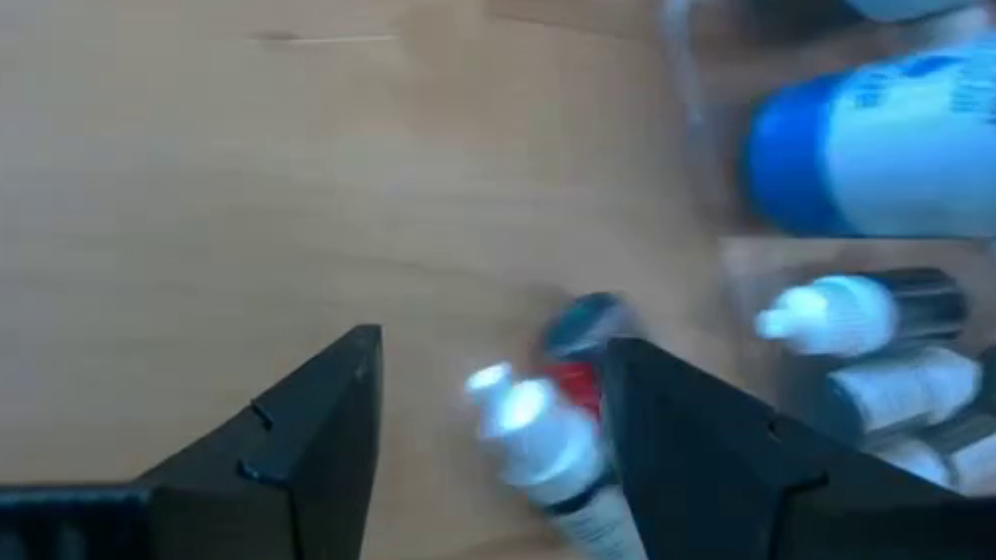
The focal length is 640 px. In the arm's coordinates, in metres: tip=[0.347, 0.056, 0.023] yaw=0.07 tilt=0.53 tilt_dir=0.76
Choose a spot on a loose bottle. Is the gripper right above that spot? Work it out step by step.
Loose bottle: pixel (550, 447)
Going straight down, the gripper lands at: (444, 340)
Offset right in the image ~ 0.017 m
Offset up in the image ~ -0.020 m
Image right, in the arm's axes = (cos(yaw), sin(yaw)) = (cos(0.07), sin(0.07)) = (0.998, 0.070)
Image up, in the arm's axes = (-sin(yaw), cos(yaw)) = (-0.070, 0.998)
Move = offset right * image right + offset up * image up = 0.017 * (0.998, 0.070) + (-0.020) * (-0.070, 0.998) = (0.018, -0.019) m
New position = tip + move = (0.347, 0.056) + (0.018, -0.019) = (0.365, 0.037) m
Distance to move = sqrt(0.018**2 + (-0.019)**2) = 0.026 m
Lined up (within 0.02 m)? 0.026 >= 0.02, so no
